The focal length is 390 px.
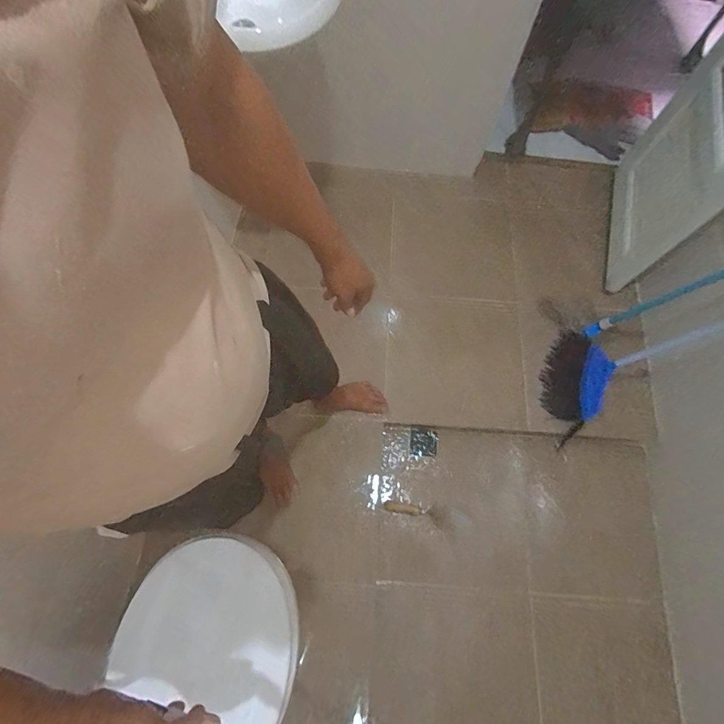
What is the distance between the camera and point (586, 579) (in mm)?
1229

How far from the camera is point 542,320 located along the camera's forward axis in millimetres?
1493

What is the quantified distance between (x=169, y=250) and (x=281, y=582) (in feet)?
2.63

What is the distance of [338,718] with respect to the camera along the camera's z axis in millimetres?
989

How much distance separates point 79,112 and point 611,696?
165.1 centimetres

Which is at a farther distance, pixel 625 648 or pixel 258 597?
pixel 625 648

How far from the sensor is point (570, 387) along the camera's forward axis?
1.39 metres

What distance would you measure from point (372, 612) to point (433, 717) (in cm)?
28.3

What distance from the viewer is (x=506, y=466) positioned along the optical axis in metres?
1.37

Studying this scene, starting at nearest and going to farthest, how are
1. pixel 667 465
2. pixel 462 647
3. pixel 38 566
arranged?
1. pixel 38 566
2. pixel 462 647
3. pixel 667 465

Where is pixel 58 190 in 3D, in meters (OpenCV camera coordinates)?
(-0.114, -0.064, 0.144)

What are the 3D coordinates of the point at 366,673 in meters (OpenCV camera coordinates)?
(0.013, 0.864, 1.069)

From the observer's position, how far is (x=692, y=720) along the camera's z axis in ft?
3.50

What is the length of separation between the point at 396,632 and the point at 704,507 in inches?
41.59

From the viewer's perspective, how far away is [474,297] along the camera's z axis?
1.54 metres

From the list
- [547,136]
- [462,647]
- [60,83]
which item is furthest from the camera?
[547,136]

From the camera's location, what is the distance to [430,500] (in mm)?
1337

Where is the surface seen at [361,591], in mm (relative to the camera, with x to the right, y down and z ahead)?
(-3, 706, 1184)

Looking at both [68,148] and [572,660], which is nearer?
[68,148]

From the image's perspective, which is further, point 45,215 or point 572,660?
point 572,660

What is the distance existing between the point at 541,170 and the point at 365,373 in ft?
4.32

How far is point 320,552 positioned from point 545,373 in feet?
3.30

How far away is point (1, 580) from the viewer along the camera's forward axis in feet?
2.34
